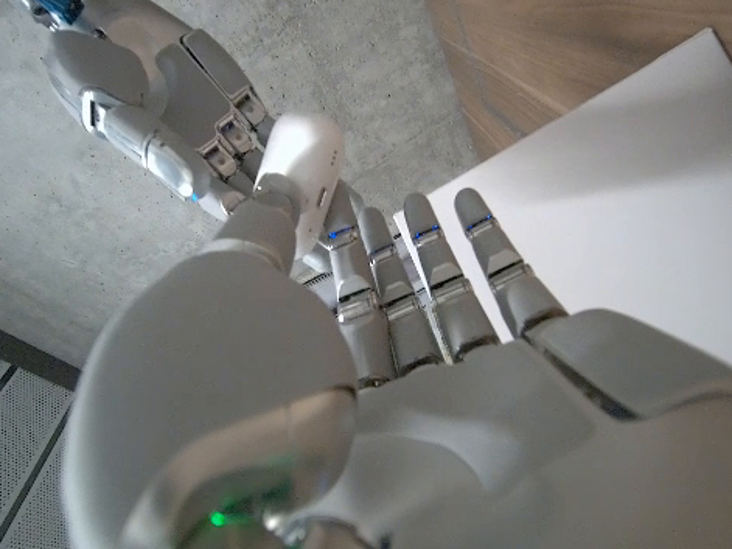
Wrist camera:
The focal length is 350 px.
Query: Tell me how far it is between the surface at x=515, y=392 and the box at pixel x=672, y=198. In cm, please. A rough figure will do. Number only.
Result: 20
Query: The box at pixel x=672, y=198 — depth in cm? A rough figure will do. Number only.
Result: 18
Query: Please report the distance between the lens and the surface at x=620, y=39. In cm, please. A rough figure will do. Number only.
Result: 25
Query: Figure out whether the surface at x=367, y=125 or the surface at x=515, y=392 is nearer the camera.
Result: surface at x=515, y=392
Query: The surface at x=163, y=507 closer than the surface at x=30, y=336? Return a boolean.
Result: true
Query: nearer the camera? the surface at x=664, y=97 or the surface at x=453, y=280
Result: surface at x=453, y=280
